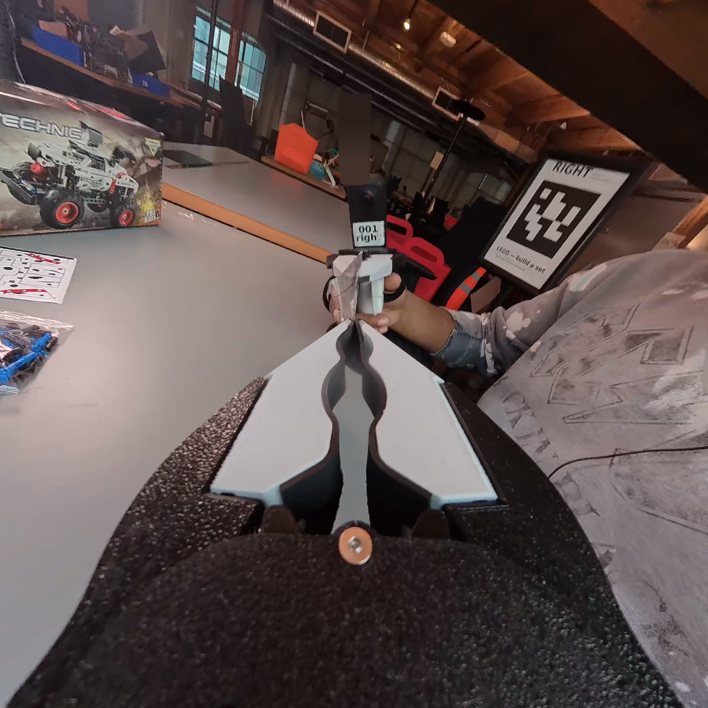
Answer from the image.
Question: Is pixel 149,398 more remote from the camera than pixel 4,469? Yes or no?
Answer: Yes

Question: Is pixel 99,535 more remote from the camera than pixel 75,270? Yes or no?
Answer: No

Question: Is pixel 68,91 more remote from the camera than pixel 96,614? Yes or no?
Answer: Yes

